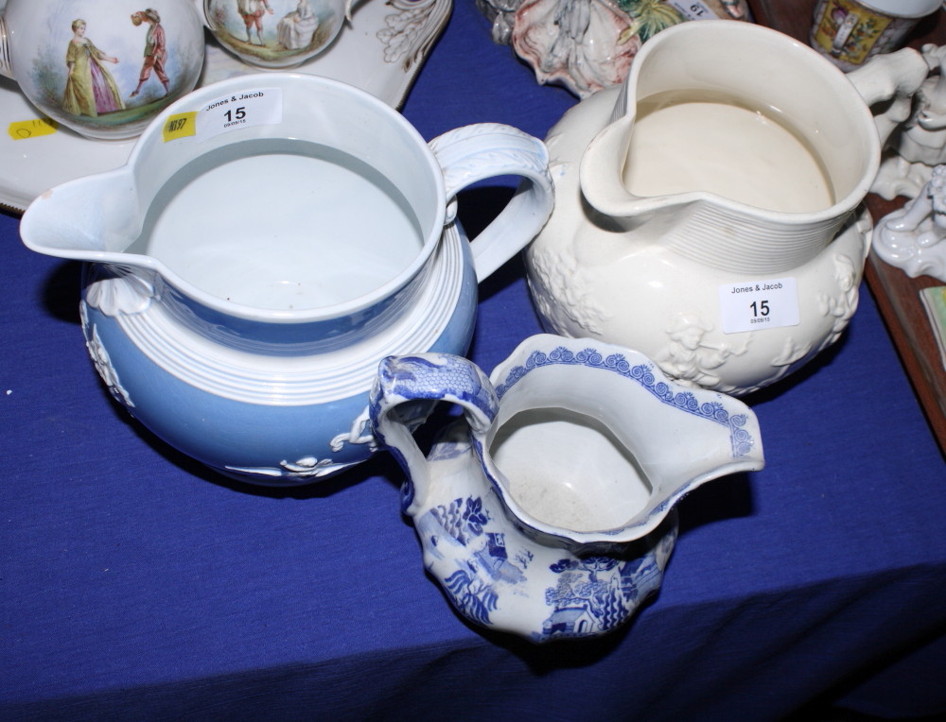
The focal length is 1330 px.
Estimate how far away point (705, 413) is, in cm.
59.9
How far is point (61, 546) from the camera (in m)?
0.681
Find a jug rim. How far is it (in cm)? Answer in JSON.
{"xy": [191, 286], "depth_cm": 53.5}
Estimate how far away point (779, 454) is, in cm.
75.4
